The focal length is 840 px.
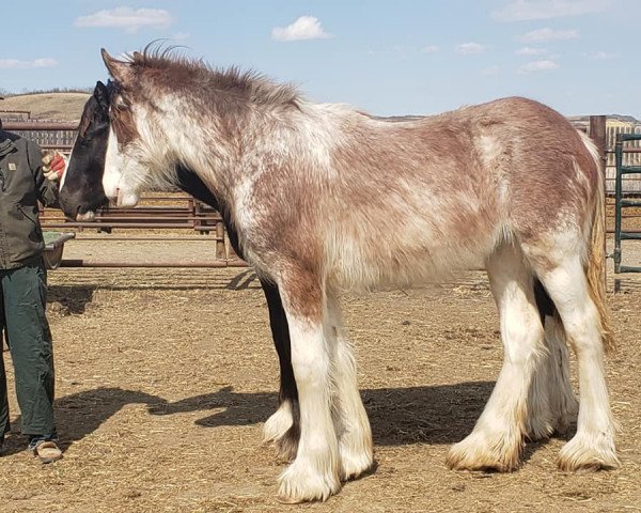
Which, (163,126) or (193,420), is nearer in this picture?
(163,126)

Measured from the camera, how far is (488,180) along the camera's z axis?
4.27m

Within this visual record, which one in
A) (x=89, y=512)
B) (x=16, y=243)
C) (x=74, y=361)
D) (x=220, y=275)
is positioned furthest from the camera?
(x=220, y=275)

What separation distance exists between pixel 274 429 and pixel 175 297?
5.52m

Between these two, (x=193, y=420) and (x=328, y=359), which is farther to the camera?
(x=193, y=420)

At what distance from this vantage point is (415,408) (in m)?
5.62

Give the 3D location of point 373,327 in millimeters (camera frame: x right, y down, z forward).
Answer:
(518, 696, 8273)

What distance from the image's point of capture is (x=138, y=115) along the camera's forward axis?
4344mm

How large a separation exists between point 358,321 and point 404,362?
1.72 meters

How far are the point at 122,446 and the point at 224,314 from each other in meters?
4.15

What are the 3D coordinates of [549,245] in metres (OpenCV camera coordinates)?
(1.15, -0.06, 4.23)

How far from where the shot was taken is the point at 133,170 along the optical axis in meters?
4.39

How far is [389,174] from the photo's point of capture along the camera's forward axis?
167 inches

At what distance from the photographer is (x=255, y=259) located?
4.17m

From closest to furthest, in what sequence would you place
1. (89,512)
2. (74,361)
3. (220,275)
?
(89,512) < (74,361) < (220,275)

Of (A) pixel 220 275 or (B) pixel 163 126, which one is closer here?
(B) pixel 163 126

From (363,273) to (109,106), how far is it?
158 cm

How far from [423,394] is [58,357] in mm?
3299

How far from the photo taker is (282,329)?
4719 mm

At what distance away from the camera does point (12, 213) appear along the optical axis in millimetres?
4645

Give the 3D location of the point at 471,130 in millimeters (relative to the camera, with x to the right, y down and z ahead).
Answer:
(784, -651, 4375)

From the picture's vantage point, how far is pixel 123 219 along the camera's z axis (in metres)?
11.4

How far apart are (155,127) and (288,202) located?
0.83 metres
